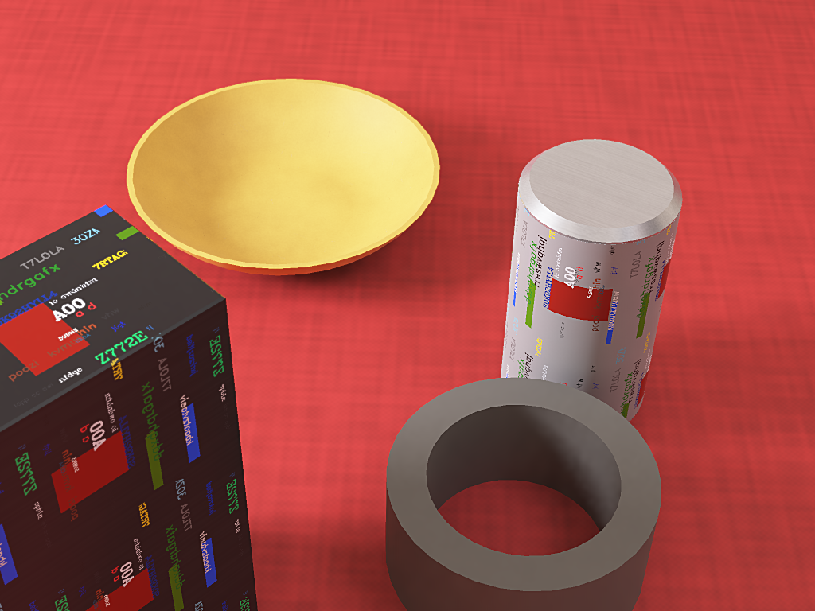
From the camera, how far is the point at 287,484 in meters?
0.581

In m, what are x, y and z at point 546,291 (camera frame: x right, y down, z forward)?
(0.057, -0.006, 0.548)

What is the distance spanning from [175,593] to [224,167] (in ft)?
1.025

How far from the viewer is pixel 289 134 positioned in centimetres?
74.9

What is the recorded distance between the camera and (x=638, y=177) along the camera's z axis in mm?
544

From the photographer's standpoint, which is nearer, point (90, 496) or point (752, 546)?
point (90, 496)

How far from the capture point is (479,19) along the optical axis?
86.3cm

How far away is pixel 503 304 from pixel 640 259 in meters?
0.145

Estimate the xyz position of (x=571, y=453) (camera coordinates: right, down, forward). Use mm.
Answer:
(68, 62, 561)

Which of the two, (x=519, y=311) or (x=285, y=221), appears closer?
(x=519, y=311)

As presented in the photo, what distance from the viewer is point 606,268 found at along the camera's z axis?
1.737 feet

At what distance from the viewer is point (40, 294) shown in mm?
412

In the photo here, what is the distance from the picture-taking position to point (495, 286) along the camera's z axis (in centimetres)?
67.7

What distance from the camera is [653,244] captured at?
20.82 inches

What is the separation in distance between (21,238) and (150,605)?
11.37 inches

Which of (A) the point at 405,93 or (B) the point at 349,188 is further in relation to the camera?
(A) the point at 405,93

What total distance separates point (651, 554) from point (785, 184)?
27.3 cm
